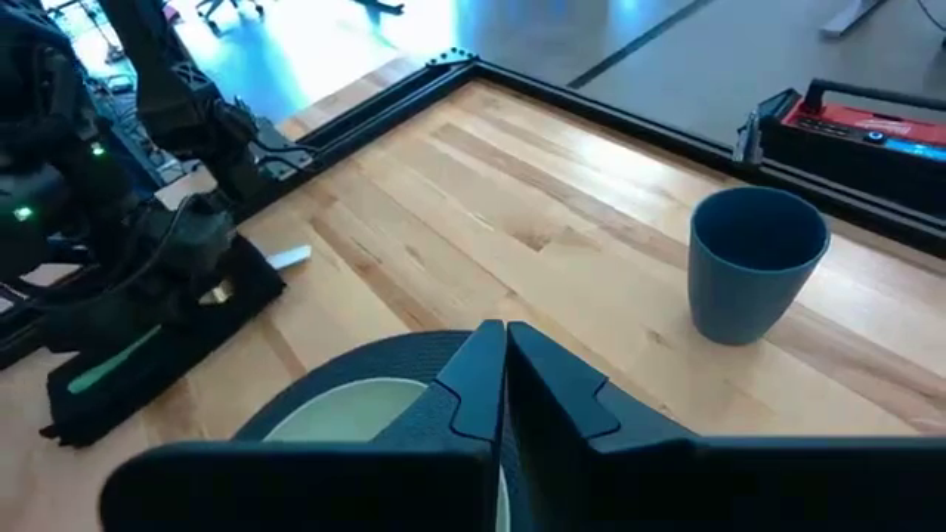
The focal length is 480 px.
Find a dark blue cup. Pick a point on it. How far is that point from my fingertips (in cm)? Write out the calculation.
Where the fingertips would meet: at (519, 348), depth: about 10.9 cm
Dark blue cup: at (760, 235), depth: about 34.4 cm
Forward = object depth - fingertip depth = 34.4 - 10.9 = 23.5 cm
Right of the fingertips: about 19.8 cm
Down from the fingertips: about -4.1 cm
Total distance = sqrt(forward^2 + right^2 + down^2) = sqrt(23.5^2 + 19.8^2 + (-4.1)^2) = 31.0 cm
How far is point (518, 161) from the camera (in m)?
0.57
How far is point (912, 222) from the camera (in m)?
0.39
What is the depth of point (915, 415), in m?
0.31
